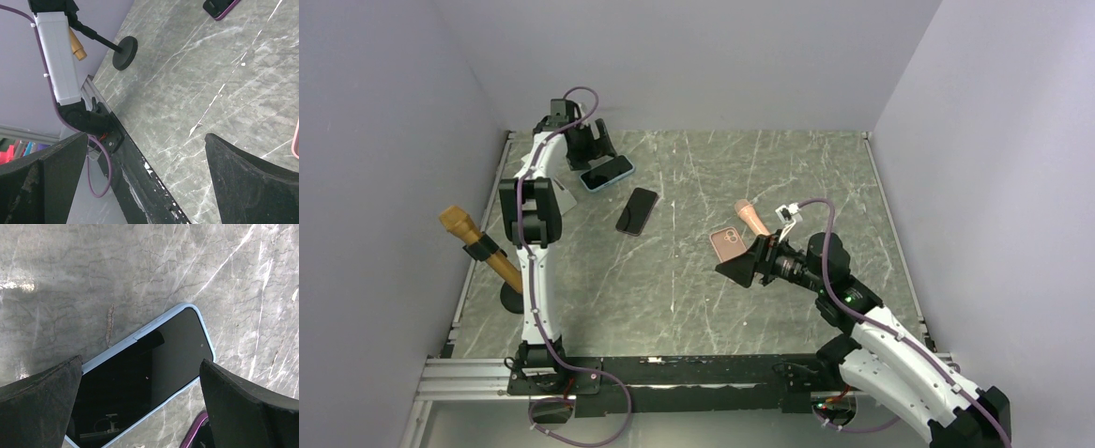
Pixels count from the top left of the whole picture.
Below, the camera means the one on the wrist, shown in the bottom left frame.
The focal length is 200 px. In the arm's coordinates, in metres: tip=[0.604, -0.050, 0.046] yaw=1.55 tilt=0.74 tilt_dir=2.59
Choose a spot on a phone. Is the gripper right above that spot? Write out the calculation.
Phone: at (175, 350)
Going straight down, the gripper lands at: (132, 353)
Offset right in the image ≈ 0.041 m
Offset up in the image ≈ -0.003 m
Image right, in the arm's axes = (cos(yaw), sin(yaw)) = (cos(1.55), sin(1.55)) = (0.021, 1.000)
Image up, in the arm's axes = (-sin(yaw), cos(yaw)) = (-1.000, 0.021)
Move = offset right × image right + offset up × image up = 0.041 × (0.021, 1.000) + (-0.003) × (-1.000, 0.021) = (0.004, 0.041) m
Target = tip + move = (0.604, -0.050) + (0.004, 0.041) = (0.608, -0.009) m
Length of the move = √(0.004² + 0.041²) = 0.041 m
Lined up (within 0.02 m)? 0.041 ≥ 0.02, so no
